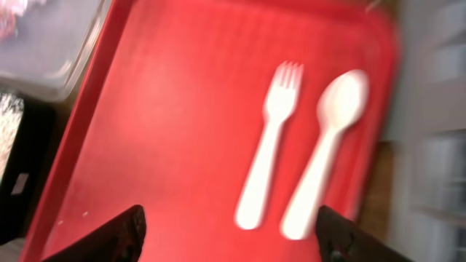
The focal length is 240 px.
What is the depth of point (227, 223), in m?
0.230
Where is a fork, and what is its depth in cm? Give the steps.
Pixel: (269, 148)
Edge pixels: (242, 227), (292, 62)
Apparent span = √((292 − 242)² + (227 − 62)²) = 172 px
True span ≈ 16.8 cm
Depth = focal length × true span ÷ apparent span = 240 × 16.8 ÷ 172 = 23.4 cm
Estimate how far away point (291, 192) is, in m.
0.223
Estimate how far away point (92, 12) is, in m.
0.283
